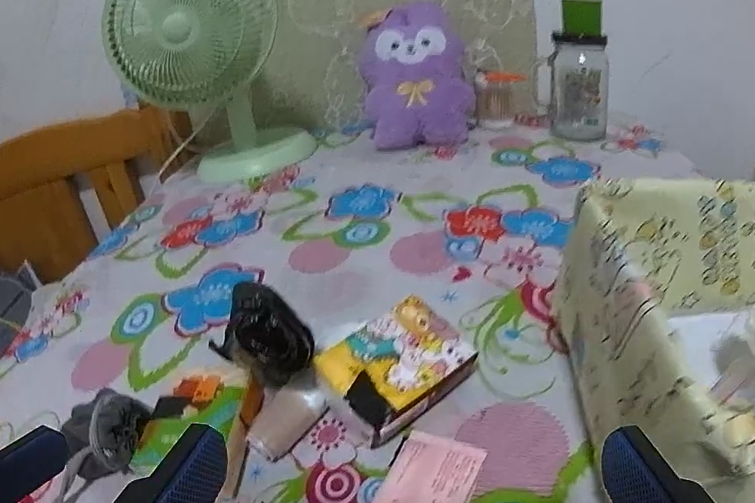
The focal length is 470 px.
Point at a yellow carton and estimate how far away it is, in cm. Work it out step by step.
Position in the image: (395, 363)
Edges: (367, 323), (431, 406)
Apparent span = √((431 - 367)² + (406 - 323)²) = 105 px
True span ≈ 5.3 cm
Depth = focal length · true span / apparent span = 470 · 5.3 / 105 = 23.7 cm
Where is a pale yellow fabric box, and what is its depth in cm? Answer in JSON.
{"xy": [647, 309], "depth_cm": 14.0}
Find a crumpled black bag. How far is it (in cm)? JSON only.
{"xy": [268, 336], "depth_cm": 21.3}
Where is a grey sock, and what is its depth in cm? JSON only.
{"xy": [104, 424], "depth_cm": 20.0}
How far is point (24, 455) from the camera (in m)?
0.107
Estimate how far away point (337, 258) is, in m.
0.371
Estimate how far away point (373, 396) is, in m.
0.219
